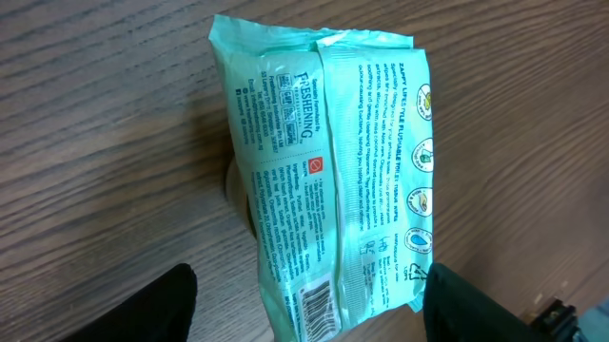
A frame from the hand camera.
**whats the distance to the small packet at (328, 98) from the gripper fingers
Measure in mm.**
roughly 57 millimetres

**Find: distance between gripper tips and the barcode at (318, 303). Measure in mm.**
roughly 28 millimetres

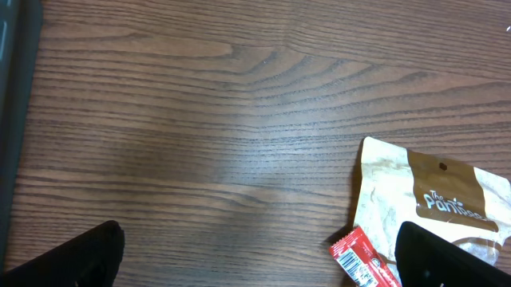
**whats the distance to the red wrapper from the gripper fingers
Measure in mm.**
roughly 152 millimetres

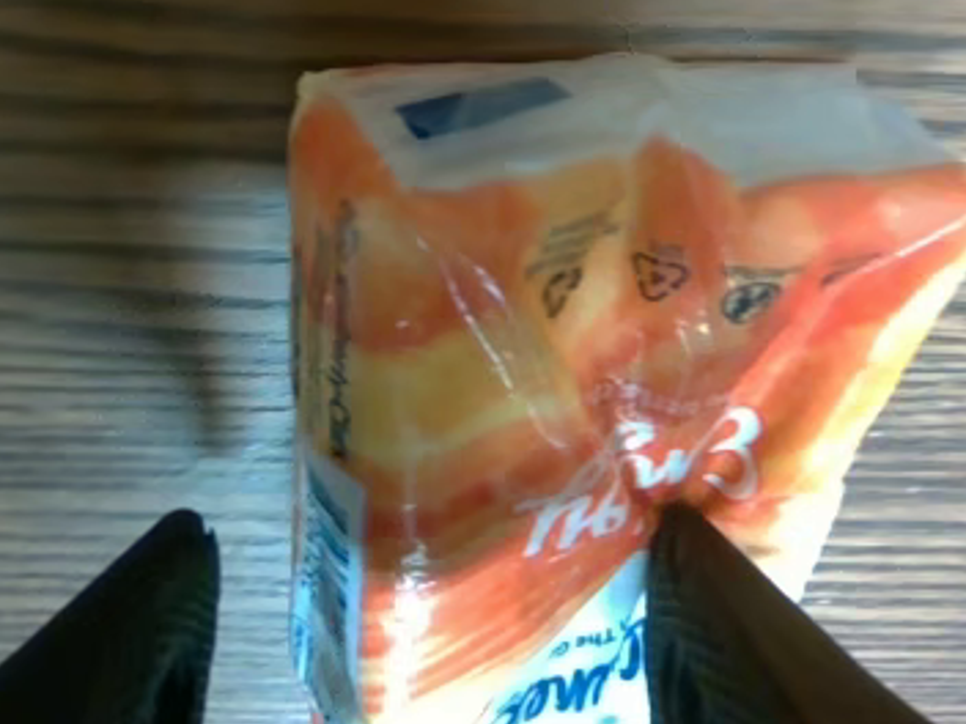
**whats the distance to the small packet from the gripper fingers
Measure in mm.**
roughly 44 millimetres

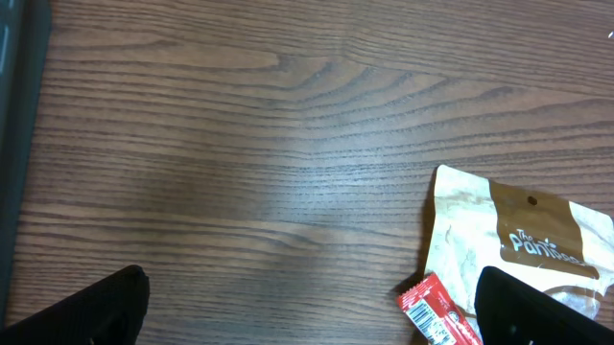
**whats the distance to the red wrapper from the gripper fingers
Measure in mm.**
roughly 154 millimetres

